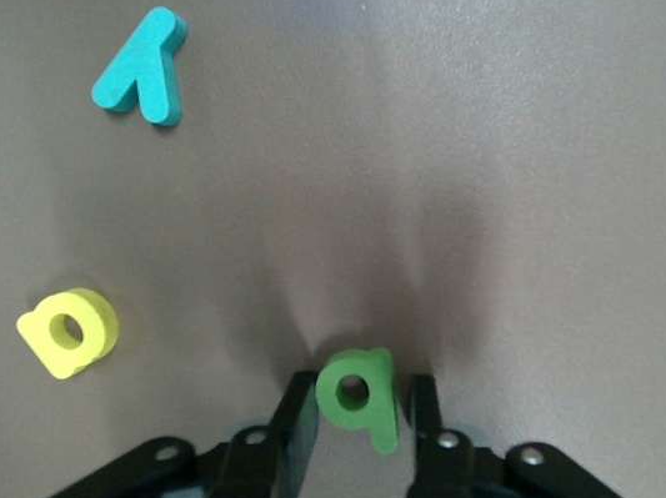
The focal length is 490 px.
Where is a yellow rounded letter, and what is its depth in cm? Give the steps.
Position in the image: (68, 331)
Opposite edges: (48, 296), (96, 360)
Size in the image = sqrt((96 - 48)^2 + (360 - 296)^2) = 80 px
True size: about 2.5 cm
Depth = focal length * true size / size in the image = 490 * 2.5 / 80 = 15.3 cm
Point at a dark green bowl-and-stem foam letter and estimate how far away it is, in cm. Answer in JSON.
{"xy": [357, 397], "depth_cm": 15.8}
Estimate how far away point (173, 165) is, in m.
0.15
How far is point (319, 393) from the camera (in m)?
0.15
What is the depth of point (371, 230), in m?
0.15
